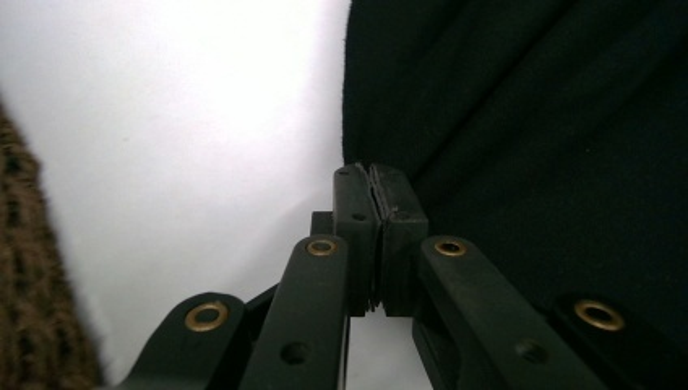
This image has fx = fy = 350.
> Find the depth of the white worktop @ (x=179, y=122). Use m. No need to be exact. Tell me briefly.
Close to 0.15 m.
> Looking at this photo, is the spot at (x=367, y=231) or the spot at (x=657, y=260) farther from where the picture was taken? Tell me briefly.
The spot at (x=657, y=260) is the more distant one.
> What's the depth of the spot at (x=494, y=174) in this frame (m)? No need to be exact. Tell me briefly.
Approximately 0.13 m.
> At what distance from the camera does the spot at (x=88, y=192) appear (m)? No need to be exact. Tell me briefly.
Depth: 0.14 m.
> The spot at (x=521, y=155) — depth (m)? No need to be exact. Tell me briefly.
Estimated at 0.13 m.
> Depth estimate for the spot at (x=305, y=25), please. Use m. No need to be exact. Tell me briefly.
Depth: 0.16 m.
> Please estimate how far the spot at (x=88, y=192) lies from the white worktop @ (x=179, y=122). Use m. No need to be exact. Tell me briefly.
roughly 0.04 m
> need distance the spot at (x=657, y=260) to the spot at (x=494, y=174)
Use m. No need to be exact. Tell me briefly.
approx 0.06 m
